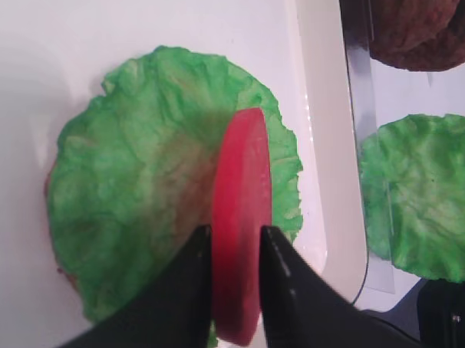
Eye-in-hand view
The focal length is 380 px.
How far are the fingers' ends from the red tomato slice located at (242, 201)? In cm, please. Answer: ~2.3 centimeters
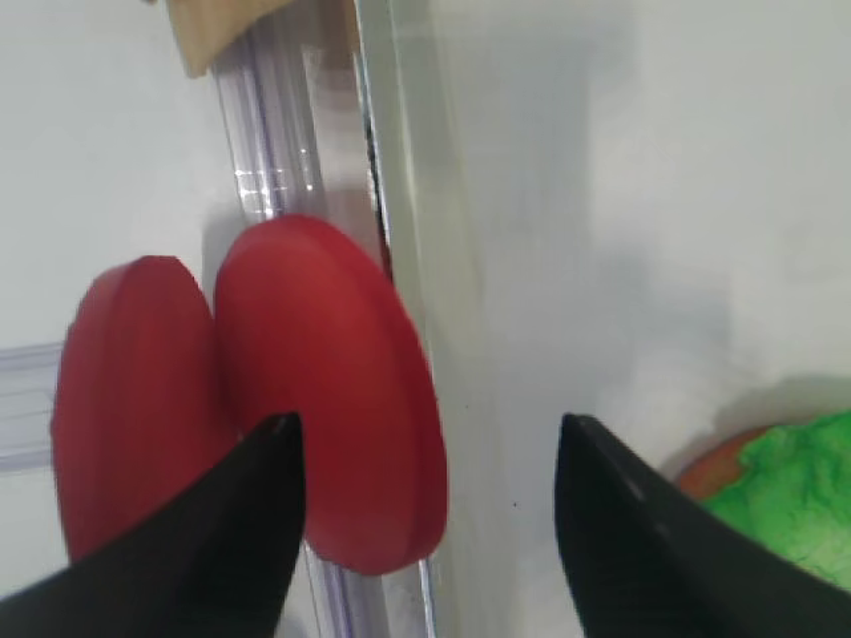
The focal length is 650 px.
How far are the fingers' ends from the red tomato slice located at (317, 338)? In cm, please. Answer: ~2.9 centimeters
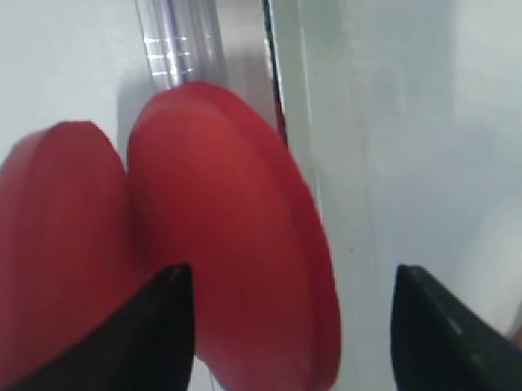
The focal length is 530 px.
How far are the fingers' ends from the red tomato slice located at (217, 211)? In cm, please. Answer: ~2.7 centimeters
